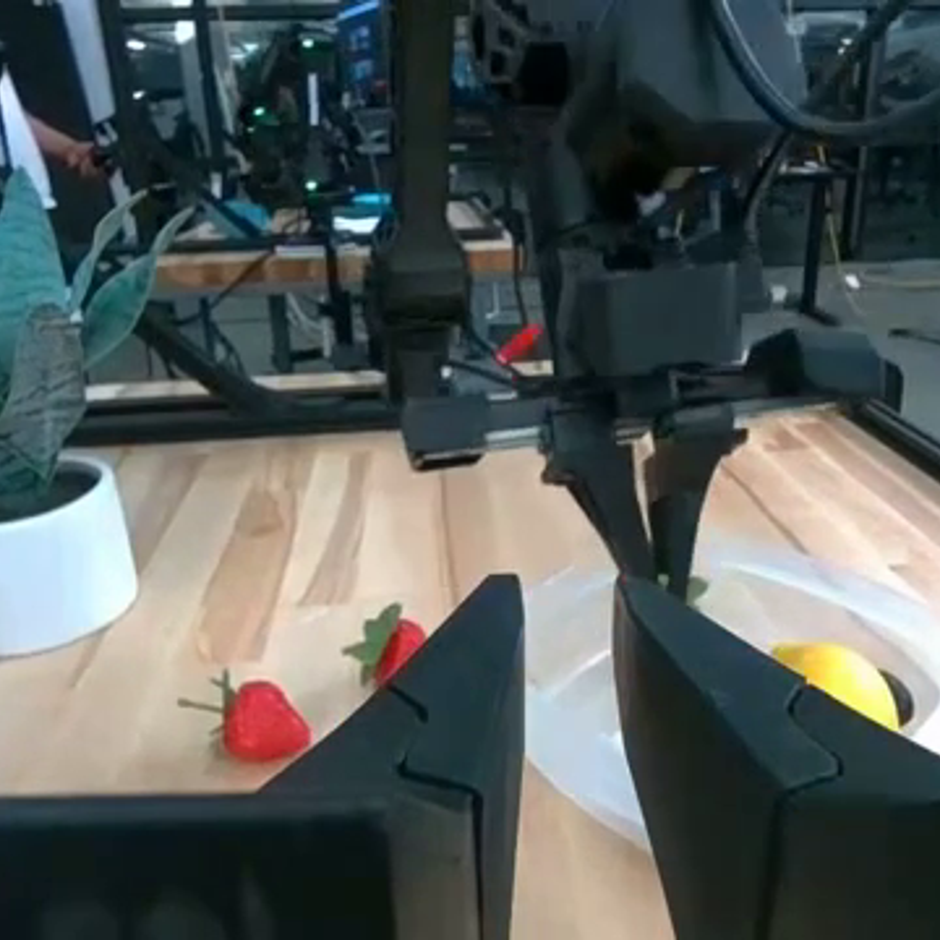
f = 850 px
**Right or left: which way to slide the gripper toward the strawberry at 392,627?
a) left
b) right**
a

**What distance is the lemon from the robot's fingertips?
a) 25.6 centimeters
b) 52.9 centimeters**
a

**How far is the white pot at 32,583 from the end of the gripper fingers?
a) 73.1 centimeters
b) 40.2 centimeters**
b

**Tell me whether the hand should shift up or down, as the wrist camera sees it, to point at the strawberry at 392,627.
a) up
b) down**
b

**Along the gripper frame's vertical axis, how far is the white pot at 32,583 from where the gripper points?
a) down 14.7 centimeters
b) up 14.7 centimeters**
a

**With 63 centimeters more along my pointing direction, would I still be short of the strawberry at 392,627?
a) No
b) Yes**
a

